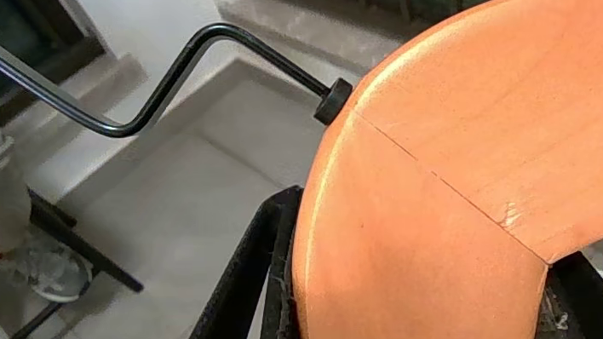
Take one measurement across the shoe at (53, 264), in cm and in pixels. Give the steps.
True size ≈ 11.4 cm
Edge pixels: (35, 292), (66, 247)
Apparent size = √((66 - 35)² + (292 - 247)²) = 55 px
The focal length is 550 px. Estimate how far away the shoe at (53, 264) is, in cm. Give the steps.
Depth = focal length · true size / apparent size = 550 · 11.4 / 55 = 114.0 cm
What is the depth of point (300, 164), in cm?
143.5
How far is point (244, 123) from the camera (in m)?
1.598
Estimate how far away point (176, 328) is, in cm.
124.3
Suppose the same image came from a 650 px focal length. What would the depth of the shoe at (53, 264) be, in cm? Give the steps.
Depth = focal length · true size / apparent size = 650 · 11.4 / 55 = 134.7 cm
